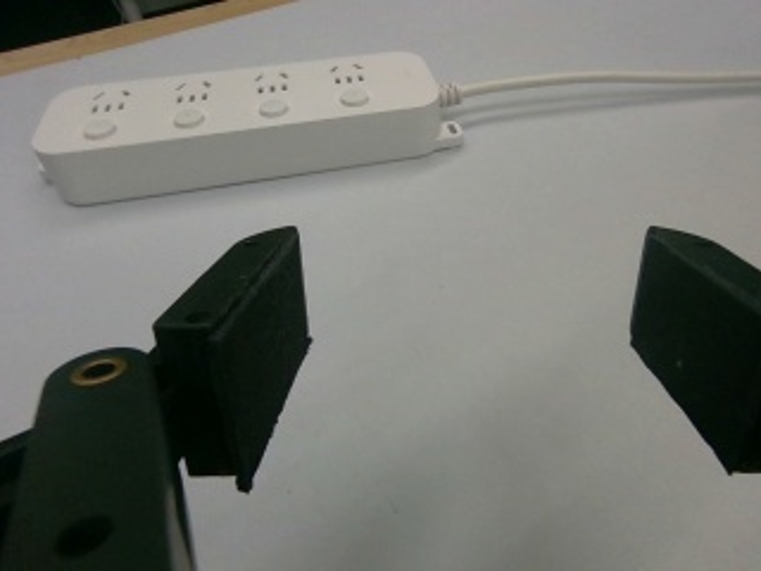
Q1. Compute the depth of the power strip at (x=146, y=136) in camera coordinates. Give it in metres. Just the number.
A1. 0.248

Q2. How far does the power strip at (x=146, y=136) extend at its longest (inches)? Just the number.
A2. 7.7

